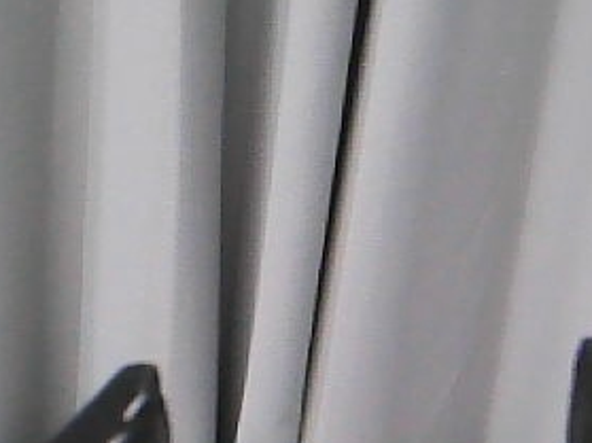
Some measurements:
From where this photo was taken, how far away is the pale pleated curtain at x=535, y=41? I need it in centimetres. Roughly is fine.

Roughly 62cm.

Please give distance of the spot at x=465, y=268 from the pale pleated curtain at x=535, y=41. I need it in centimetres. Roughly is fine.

My estimate is 15cm.

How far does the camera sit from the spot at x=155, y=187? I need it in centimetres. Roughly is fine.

I'd say 62cm.

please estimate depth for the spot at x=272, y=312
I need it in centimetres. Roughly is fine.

The camera is 64cm from the spot at x=272, y=312.

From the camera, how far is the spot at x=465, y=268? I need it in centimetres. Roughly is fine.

I'd say 66cm.

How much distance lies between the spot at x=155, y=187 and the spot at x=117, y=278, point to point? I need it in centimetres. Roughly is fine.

It comes to 7cm.

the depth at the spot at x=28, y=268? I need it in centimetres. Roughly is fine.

Its depth is about 69cm.

